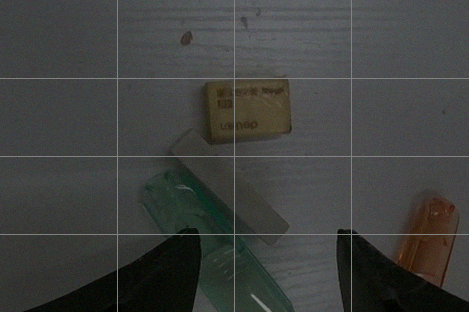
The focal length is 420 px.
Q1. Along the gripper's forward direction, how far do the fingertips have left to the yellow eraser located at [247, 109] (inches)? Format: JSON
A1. {"answer_in": 2}

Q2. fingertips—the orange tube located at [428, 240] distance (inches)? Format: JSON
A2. {"answer_in": 4}

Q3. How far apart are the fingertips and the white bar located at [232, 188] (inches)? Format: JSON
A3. {"answer_in": 1}

